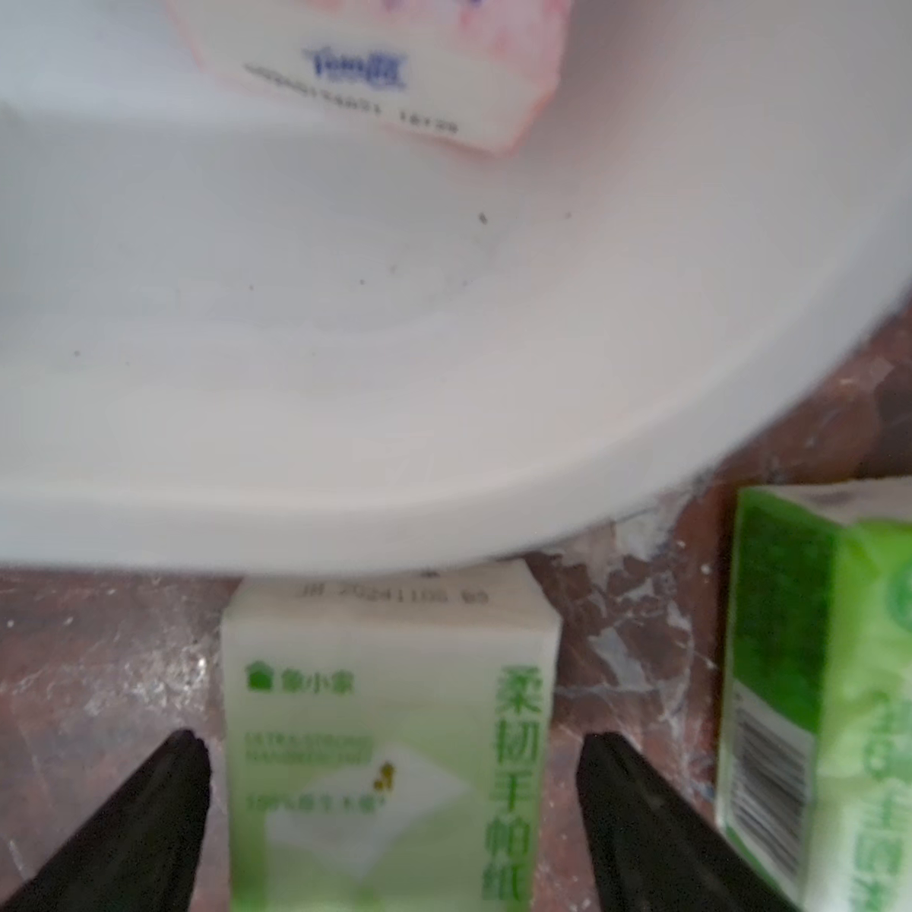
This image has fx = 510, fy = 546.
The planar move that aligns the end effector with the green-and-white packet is 0cm to the left and 2cm up.
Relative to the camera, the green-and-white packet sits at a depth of 8cm.
